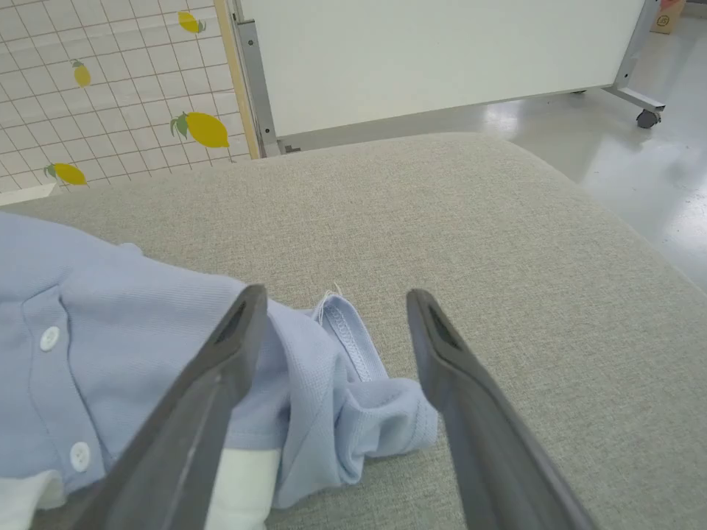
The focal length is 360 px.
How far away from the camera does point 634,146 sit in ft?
3.753

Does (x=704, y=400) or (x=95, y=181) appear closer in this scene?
(x=704, y=400)

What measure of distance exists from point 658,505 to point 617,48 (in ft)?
4.819

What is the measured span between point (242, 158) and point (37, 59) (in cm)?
44.3

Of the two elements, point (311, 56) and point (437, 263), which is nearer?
point (437, 263)

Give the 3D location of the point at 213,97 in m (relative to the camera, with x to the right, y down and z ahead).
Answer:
(-0.308, -0.371, 0.771)

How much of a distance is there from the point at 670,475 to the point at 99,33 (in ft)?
3.110

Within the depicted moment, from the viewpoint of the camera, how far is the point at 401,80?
105.9 centimetres

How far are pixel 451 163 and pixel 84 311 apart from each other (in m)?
0.334

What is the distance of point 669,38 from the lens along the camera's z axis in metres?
1.863

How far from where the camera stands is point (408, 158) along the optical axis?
1.252ft

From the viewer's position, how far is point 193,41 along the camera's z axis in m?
0.688

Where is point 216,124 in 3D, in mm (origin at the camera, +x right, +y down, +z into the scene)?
(-317, -327, 810)

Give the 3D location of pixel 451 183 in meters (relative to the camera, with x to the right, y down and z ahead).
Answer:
(0.090, -0.075, 0.342)

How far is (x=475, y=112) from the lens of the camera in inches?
52.79

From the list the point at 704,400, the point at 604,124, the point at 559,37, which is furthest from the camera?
the point at 604,124

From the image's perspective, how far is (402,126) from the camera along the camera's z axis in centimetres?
121.2

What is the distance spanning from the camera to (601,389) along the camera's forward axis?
0.205 metres

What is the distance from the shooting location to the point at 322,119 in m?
1.072

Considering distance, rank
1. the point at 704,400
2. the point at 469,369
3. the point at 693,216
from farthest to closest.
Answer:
the point at 693,216 → the point at 704,400 → the point at 469,369

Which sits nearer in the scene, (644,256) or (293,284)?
(293,284)

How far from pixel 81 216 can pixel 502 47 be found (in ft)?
3.884

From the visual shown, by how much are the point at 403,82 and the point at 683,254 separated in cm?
80.6
